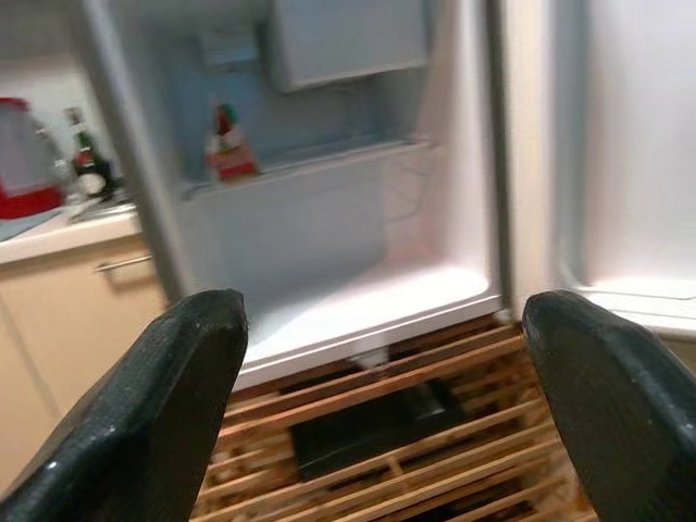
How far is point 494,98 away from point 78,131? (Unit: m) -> approx. 1.046 meters
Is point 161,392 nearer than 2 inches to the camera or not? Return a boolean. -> false
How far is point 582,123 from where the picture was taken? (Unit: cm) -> approx. 40.5 centimeters
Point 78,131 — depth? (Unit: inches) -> approx. 43.0 inches
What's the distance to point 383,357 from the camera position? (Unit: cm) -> approx. 54.2 centimeters
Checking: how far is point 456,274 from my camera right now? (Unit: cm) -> approx. 63.8 centimeters
